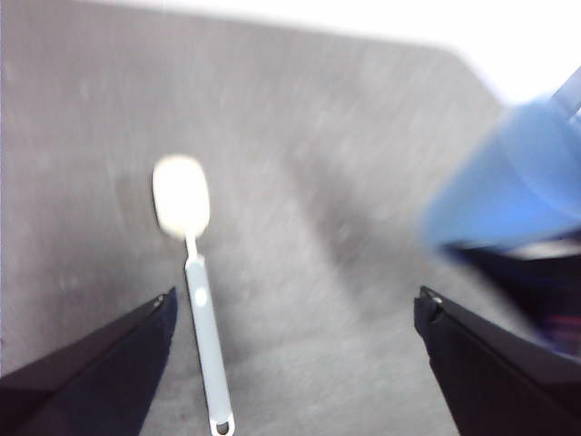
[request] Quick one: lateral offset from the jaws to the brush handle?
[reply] Left: 9.2cm
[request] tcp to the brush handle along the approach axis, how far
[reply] About 23.0cm
